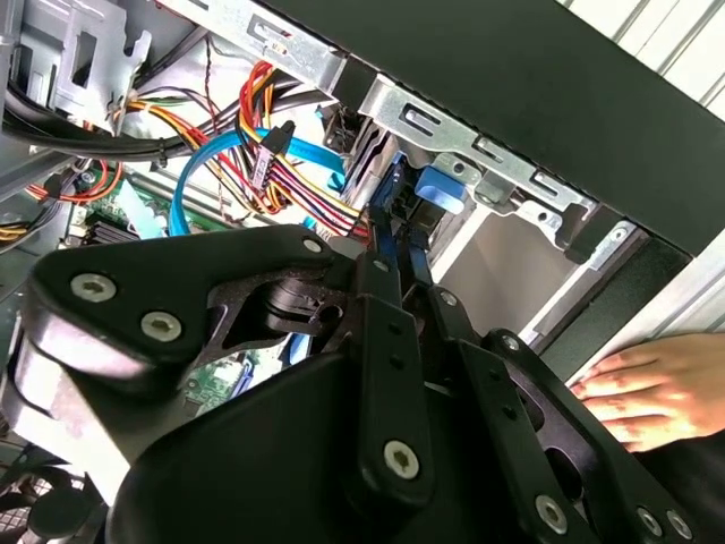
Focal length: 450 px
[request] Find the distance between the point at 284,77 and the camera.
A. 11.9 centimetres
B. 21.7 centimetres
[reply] B. 21.7 centimetres
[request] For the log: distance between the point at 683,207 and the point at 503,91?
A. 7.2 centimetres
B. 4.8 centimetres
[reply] A. 7.2 centimetres
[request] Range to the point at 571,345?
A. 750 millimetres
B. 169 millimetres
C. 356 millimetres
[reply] B. 169 millimetres
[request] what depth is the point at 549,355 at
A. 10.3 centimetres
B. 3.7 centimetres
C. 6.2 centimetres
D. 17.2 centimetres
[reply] D. 17.2 centimetres
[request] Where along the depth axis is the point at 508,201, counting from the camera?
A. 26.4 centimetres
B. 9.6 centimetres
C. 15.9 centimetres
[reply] C. 15.9 centimetres
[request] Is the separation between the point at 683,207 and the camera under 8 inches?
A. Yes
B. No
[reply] A. Yes
